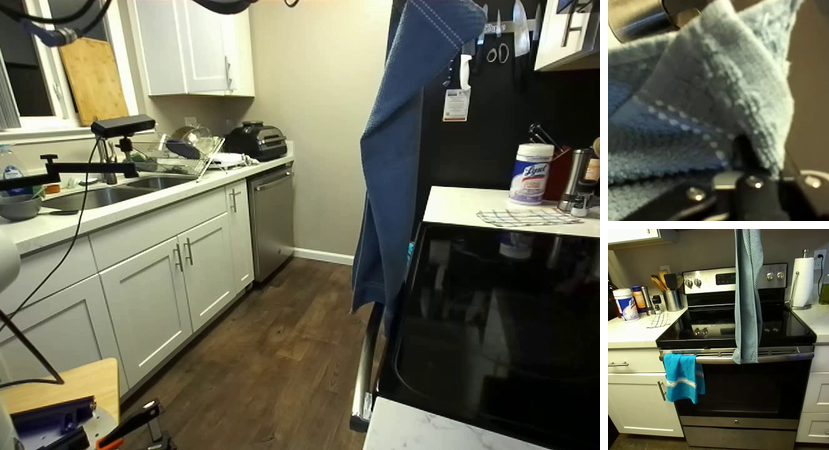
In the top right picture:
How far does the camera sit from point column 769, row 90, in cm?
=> 13.8 cm, roughly.
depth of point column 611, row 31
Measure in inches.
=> That's 41.2 in.
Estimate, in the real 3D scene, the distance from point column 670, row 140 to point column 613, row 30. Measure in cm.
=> Estimated: 92.7 cm.
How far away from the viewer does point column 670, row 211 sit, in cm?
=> It's roughly 11.2 cm from the lens.
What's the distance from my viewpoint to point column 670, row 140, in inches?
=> 6.0 in.
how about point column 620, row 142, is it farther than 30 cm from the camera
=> No.
